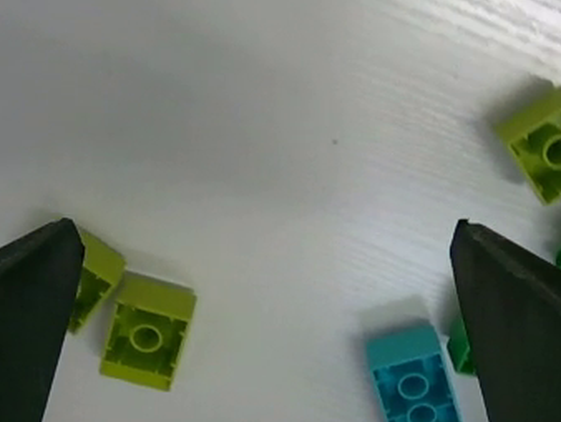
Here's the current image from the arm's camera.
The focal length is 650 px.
Input: Guess how far the teal brick @ (419, 406) is from the lens.
Output: 28.4 cm
Input: What distance separates the point at (123, 308) from the camera?
Output: 27.1 cm
Input: what is distance of the lime brick @ (148, 329) to the camera
Output: 28.0 cm
Input: farther from camera: the point at (536, 138) or the point at (141, 414)?
Output: the point at (141, 414)
Input: The point at (218, 344) — depth?
Output: 29.6 cm
Input: So how far away from us is the point at (322, 309) in this picture?
Output: 28.8 cm
